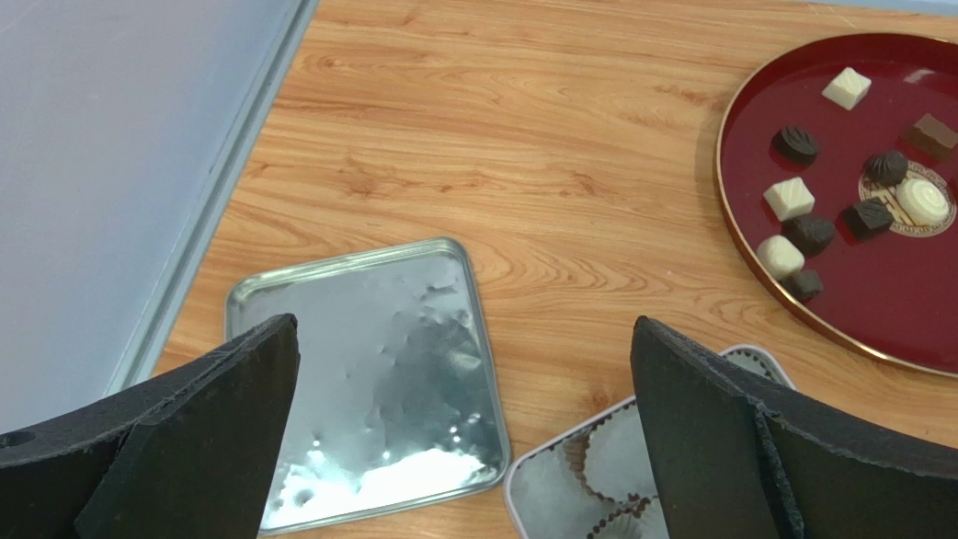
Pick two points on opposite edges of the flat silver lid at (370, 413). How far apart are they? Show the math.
Physical span ≈ 19.0 cm
Edge pixels: (340, 256), (389, 512)
Apparent span = √((389 - 340)² + (512 - 256)²) = 261 px
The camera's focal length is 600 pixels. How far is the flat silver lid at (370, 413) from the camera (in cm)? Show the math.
Depth = focal length · physical span / apparent span = 600 · 19.0 / 261 = 43.7 cm
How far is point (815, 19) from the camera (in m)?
0.551
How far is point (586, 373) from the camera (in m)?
0.419
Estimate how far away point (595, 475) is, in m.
0.368
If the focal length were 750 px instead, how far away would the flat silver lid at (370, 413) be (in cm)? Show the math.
Depth = focal length · physical span / apparent span = 750 · 19.0 / 261 = 54.6 cm
